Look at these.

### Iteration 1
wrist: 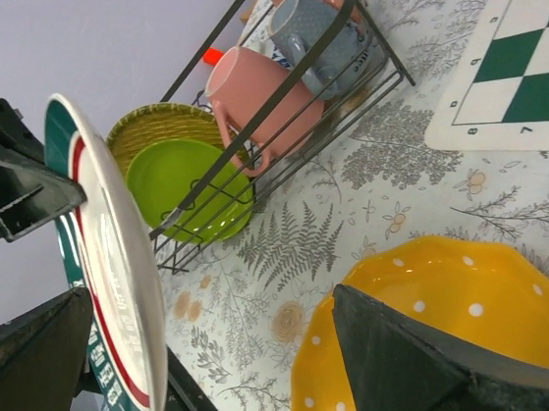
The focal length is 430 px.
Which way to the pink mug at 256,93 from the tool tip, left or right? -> Right.

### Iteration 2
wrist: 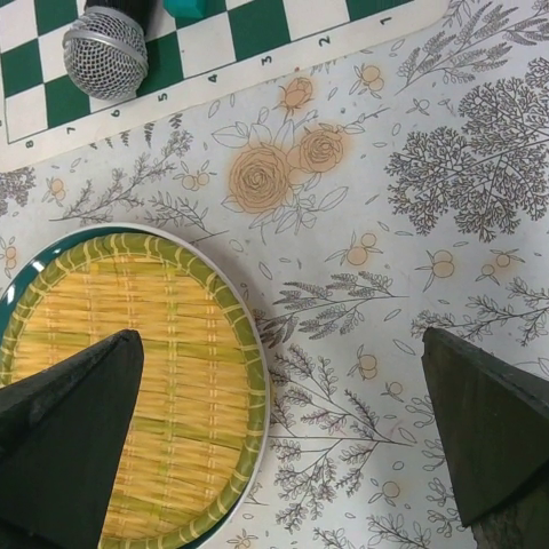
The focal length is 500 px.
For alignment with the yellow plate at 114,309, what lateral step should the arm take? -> Left: 10.0 centimetres.
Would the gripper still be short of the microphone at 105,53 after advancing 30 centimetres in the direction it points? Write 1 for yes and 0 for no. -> 0

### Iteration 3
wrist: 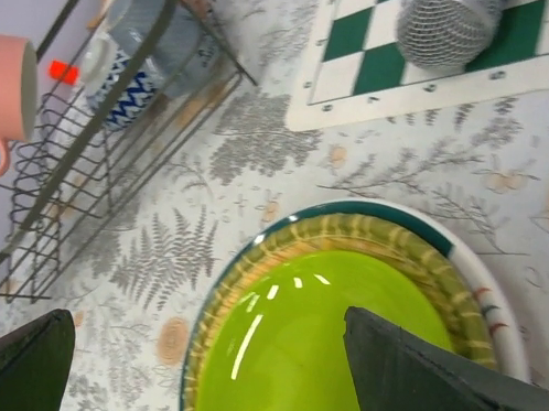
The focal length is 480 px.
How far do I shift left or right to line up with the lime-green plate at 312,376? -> Right: 5.5 centimetres.
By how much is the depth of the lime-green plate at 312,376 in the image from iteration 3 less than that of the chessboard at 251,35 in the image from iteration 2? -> 5.8 centimetres.
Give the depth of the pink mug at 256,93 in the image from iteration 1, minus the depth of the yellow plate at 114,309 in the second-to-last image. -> 11.1 centimetres.
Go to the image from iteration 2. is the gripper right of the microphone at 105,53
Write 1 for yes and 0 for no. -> 1
